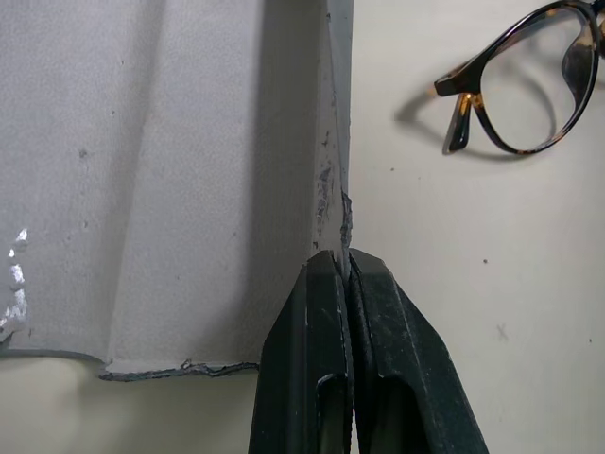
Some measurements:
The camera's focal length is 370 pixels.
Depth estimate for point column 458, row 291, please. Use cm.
12.2 centimeters.
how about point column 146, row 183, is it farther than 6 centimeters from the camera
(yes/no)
Yes.
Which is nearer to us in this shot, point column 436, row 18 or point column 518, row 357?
Point column 518, row 357.
